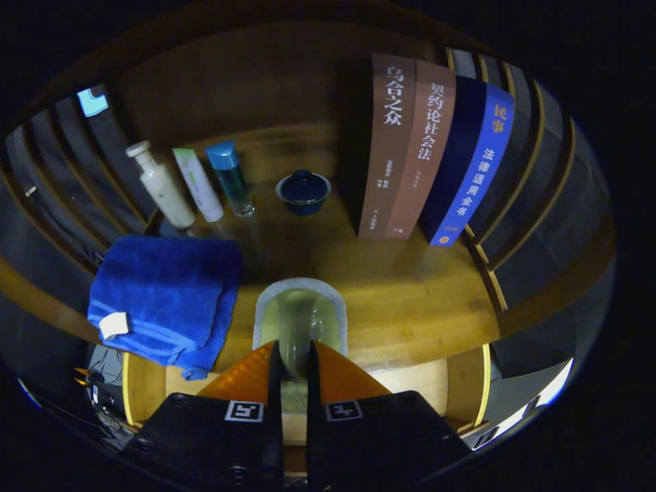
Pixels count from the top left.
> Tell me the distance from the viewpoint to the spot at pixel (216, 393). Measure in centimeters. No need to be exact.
It's about 6 cm away.
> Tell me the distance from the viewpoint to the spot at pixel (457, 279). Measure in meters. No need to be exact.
Maybe 0.26 m.
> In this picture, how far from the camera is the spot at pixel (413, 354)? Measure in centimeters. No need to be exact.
Estimated at 20 cm.
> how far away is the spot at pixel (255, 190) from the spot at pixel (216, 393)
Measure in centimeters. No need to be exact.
Somewhere around 37 cm.
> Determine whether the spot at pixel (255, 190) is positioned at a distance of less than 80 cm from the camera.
Yes.
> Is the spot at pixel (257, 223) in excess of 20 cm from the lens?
Yes.
